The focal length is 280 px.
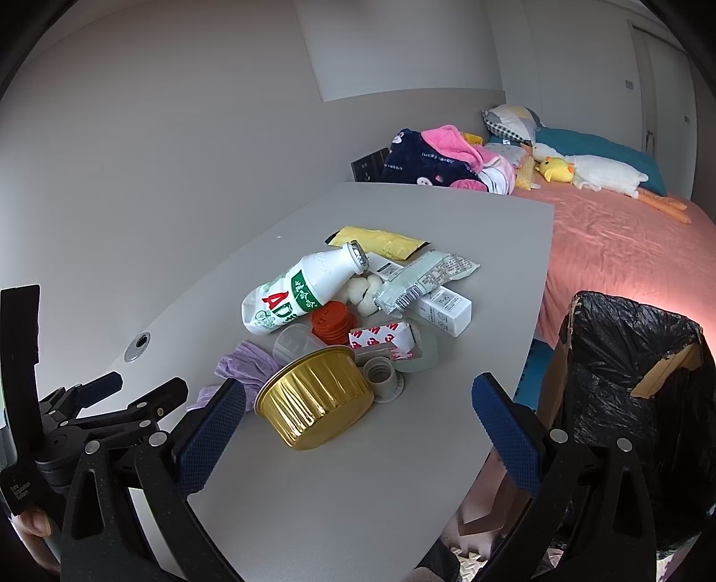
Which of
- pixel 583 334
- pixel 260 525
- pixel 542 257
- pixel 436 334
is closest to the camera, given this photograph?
pixel 260 525

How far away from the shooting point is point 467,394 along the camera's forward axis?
0.193 m

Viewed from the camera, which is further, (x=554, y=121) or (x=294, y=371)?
(x=554, y=121)

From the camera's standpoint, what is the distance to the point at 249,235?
19.67 inches

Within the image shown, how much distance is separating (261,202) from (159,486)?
21.13 inches

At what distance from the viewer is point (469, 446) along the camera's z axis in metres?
0.162

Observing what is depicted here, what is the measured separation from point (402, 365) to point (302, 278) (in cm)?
12.3

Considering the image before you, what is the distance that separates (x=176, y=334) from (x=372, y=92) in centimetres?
76.7

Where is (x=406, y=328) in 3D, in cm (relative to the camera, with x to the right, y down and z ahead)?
(3.4, 1.9, 19.7)

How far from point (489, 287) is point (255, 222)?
0.437 meters

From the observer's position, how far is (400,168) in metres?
0.662

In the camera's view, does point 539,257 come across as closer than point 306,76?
Yes

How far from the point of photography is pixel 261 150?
45.3 cm

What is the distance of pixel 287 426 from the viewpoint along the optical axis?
0.144 m

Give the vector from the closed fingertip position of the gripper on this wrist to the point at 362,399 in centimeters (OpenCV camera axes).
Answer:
(0.1, 2.4, 3.5)

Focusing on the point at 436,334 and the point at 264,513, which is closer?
the point at 264,513

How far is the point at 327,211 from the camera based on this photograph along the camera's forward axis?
0.520m

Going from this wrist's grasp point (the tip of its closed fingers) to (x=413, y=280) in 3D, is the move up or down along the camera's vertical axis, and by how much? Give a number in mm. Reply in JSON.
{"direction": "up", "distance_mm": 54}

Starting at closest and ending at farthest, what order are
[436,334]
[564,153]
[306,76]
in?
1. [436,334]
2. [306,76]
3. [564,153]

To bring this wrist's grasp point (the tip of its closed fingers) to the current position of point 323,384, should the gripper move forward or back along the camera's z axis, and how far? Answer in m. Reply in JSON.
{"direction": "forward", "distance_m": 0.021}

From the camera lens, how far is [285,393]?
0.147m

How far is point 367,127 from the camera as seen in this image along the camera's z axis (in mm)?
652

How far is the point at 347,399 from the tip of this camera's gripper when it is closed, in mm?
31

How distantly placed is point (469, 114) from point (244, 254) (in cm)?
149.2

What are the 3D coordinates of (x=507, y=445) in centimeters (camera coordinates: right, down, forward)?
(4.9, 4.8, 7.3)

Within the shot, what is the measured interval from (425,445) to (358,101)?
768 mm

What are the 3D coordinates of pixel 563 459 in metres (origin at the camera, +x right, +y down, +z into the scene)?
(0.057, 0.044, 0.051)
